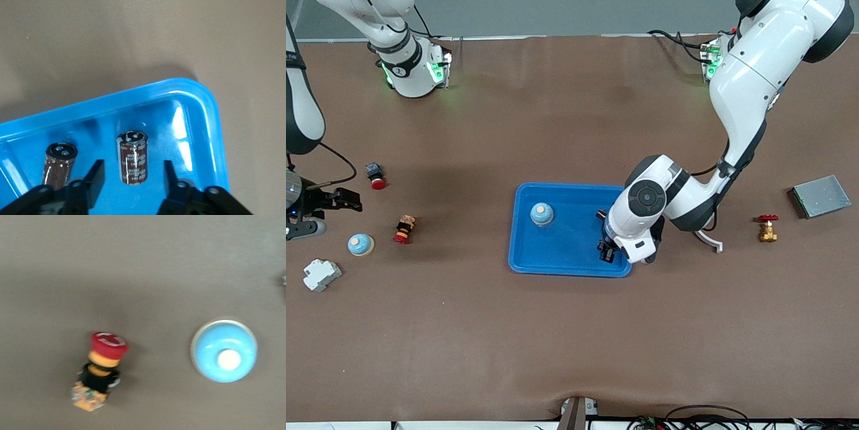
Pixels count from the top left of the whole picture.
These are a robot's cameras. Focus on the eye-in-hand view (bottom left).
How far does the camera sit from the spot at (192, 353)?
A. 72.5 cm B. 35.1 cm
B

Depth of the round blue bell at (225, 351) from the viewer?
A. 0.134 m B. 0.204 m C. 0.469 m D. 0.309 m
D

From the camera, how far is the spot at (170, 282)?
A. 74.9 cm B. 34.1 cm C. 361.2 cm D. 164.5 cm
B

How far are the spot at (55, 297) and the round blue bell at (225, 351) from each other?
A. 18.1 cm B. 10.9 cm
A

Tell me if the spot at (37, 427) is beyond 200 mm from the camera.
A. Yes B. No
A

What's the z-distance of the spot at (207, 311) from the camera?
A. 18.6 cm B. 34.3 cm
B

